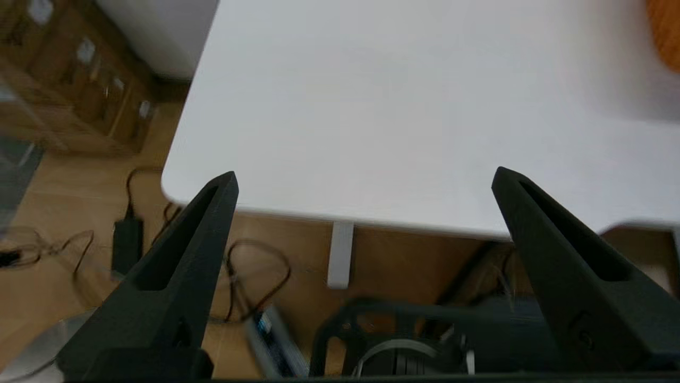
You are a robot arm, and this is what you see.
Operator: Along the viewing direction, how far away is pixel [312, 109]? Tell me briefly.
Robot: 36.5 cm.
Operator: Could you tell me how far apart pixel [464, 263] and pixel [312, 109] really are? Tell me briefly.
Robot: Looks like 79.1 cm.
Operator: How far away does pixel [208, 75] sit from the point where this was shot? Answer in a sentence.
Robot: I'd say 39.0 cm.
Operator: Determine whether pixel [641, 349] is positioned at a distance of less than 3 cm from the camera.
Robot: no
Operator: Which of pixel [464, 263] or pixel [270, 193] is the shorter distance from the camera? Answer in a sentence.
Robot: Pretty sure it's pixel [270, 193].
